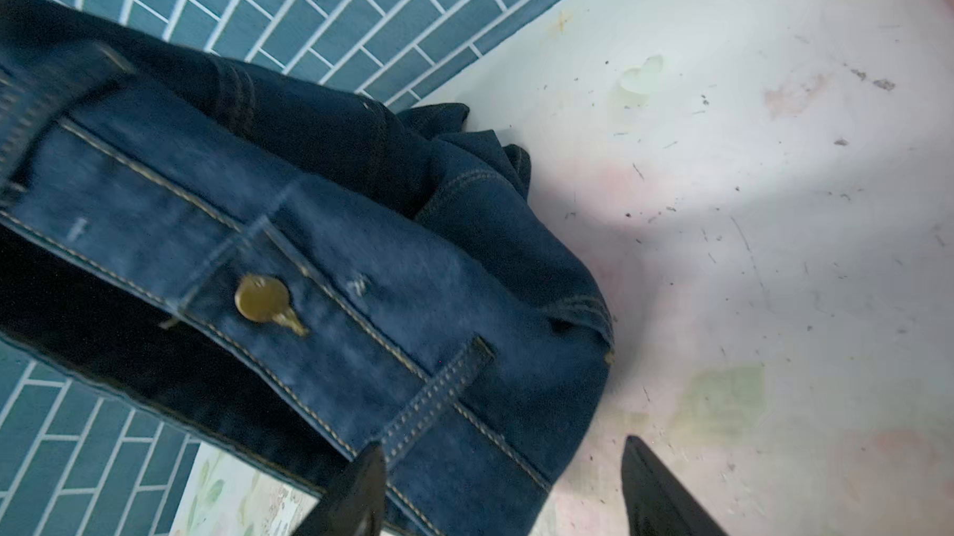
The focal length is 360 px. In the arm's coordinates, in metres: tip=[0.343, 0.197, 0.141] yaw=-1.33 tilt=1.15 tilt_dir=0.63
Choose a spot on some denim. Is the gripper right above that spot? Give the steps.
Denim: pixel (184, 170)
Going straight down, the gripper lands at: (656, 467)
Error right in the image ≈ -0.086 m
Error up in the image ≈ 0.090 m
Image right, in the arm's axes = (cos(yaw), sin(yaw)) = (cos(-1.33), sin(-1.33)) = (0.238, -0.971)
Image up, in the arm's axes = (-sin(yaw), cos(yaw)) = (0.971, 0.238)
Move = error right × image right + error up × image up = -0.086 × (0.238, -0.971) + 0.090 × (0.971, 0.238) = (0.067, 0.105) m
New position = tip + move = (0.343, 0.197) + (0.067, 0.105) = (0.410, 0.302) m
Distance to move = √(0.067² + 0.105²) = 0.125 m
Lined up (within 0.02 m)? 0.125 ≥ 0.02, so no
